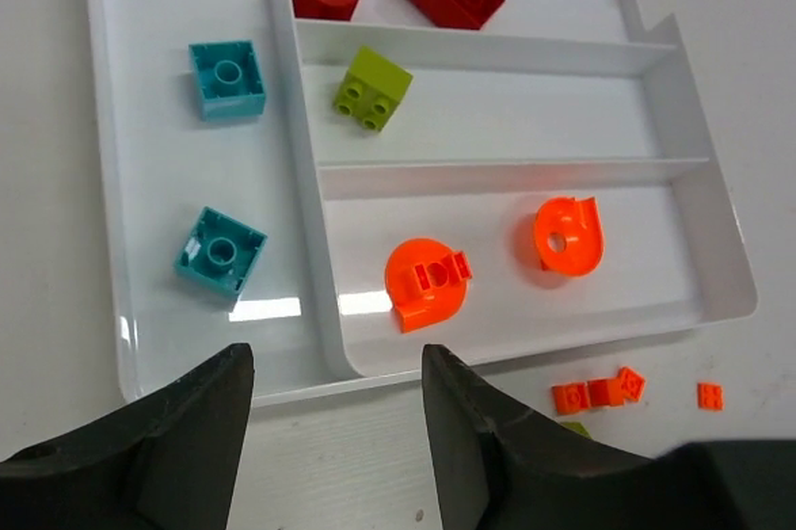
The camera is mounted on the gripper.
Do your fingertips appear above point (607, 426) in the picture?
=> yes
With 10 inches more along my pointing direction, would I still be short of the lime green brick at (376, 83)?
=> no
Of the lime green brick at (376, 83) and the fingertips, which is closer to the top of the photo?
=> the lime green brick at (376, 83)
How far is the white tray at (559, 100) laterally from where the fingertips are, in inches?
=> 5.3 inches to the right
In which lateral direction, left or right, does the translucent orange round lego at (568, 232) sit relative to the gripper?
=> right
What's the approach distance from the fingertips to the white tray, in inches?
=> 9.3 inches
